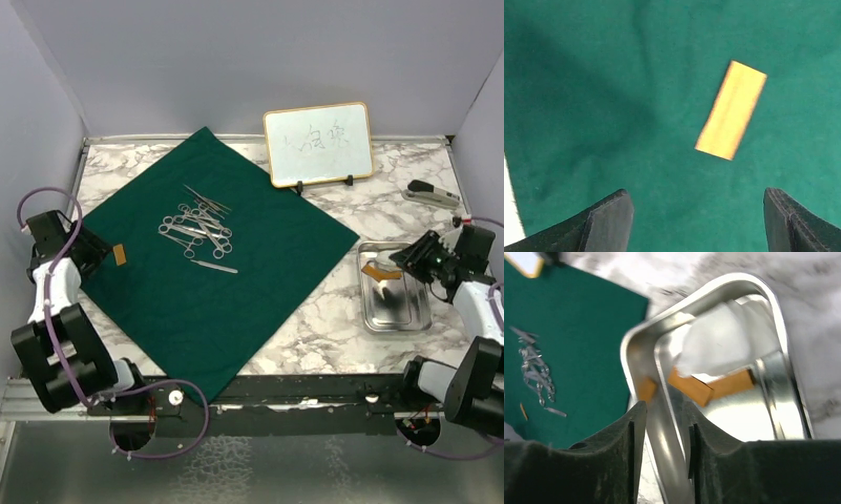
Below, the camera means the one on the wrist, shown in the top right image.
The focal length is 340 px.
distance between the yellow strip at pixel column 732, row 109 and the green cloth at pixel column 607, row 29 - 0.086 m
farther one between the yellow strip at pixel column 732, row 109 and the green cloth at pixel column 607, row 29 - the yellow strip
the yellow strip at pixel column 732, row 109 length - 0.059 m
